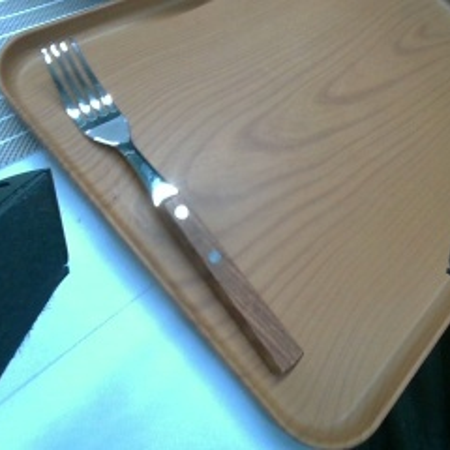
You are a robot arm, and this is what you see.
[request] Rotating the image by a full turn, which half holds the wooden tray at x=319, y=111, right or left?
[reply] right
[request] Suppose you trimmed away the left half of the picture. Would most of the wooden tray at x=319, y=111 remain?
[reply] yes
